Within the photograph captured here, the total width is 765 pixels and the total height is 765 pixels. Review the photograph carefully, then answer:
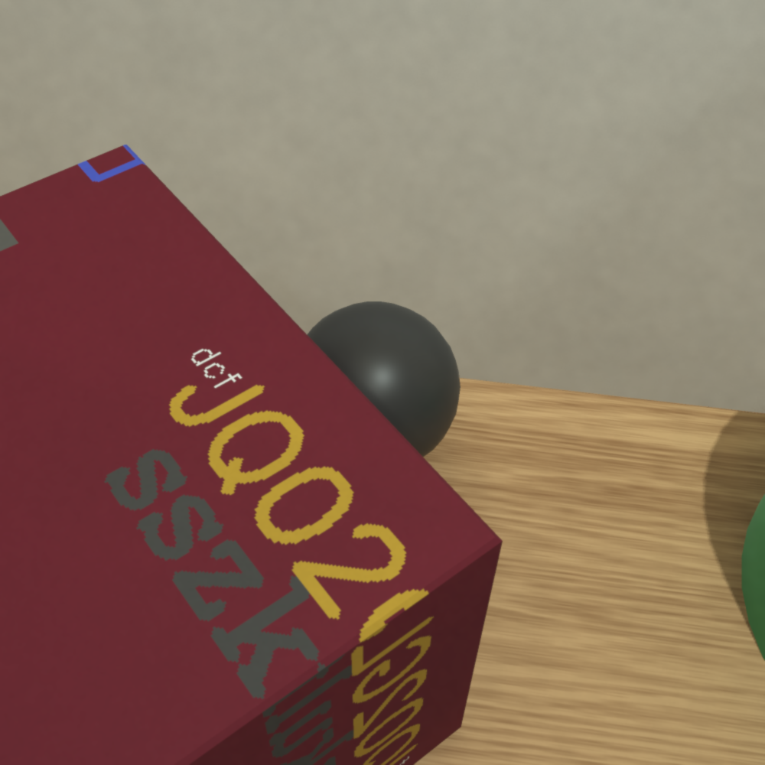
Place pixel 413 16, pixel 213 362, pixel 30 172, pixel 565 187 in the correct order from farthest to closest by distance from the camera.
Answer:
1. pixel 30 172
2. pixel 565 187
3. pixel 413 16
4. pixel 213 362

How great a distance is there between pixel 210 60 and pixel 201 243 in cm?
46.2

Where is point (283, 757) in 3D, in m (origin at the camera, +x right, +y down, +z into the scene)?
(-0.014, 0.053, 0.136)

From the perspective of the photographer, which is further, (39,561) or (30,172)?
(30,172)

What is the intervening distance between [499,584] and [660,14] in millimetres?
420

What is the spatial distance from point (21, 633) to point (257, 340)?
5.7cm

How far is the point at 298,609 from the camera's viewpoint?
0.127 meters

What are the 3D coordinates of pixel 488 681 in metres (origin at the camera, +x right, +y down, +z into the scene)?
(0.022, 0.062, 0.201)

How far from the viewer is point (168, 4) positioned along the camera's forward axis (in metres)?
0.567

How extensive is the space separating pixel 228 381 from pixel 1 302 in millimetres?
43

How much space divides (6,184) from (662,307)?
0.486 metres

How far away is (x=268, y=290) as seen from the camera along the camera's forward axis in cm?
74.6

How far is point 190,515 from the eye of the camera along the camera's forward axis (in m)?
0.136

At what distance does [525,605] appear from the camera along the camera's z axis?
0.212 m

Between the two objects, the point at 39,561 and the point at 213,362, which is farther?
the point at 213,362

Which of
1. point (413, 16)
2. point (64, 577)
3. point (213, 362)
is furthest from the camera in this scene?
point (413, 16)

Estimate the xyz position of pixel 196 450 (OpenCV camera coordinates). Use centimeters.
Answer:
(-2.8, 1.0, 14.3)

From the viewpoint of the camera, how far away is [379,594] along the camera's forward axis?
0.129 m

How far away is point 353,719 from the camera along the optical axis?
0.145 m

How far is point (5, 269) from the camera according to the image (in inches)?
6.54

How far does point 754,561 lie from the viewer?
0.209m

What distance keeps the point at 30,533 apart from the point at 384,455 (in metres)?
0.051
